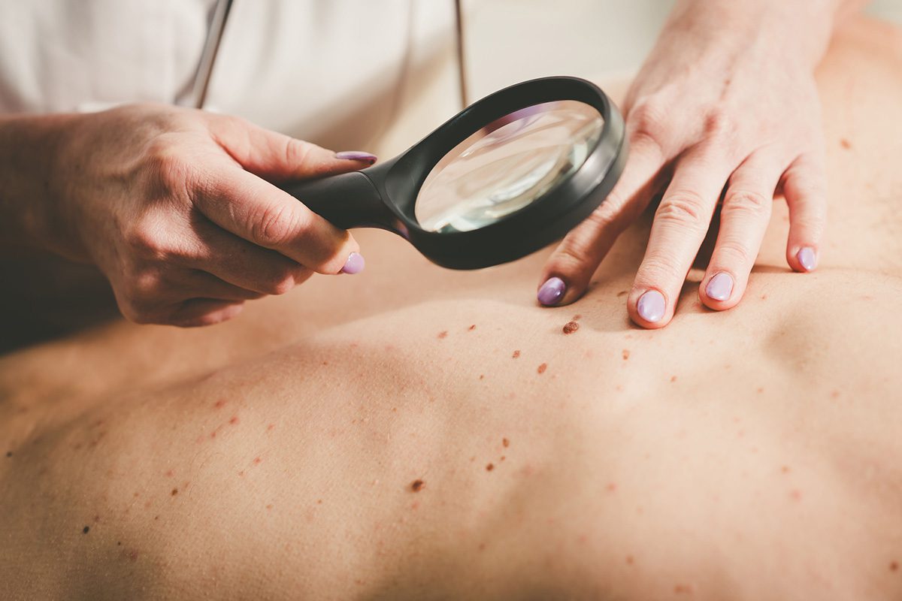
**Give me the longest visible dimension of the magnifying glass lens. Reply in plain English.**
Somewhere around 8.4 centimetres.

**Farther one, the black magnifier rim or the magnifying glass lens? Reply in plain English.**
The magnifying glass lens, it's more distant.

**Can you estimate how long the black magnifier rim is? Reply in plain English.**
Maybe 8.8 centimetres.

**How far away from the viewer does the magnifying glass sit? Reply in plain English.**
The camera is 35.2 centimetres from the magnifying glass.

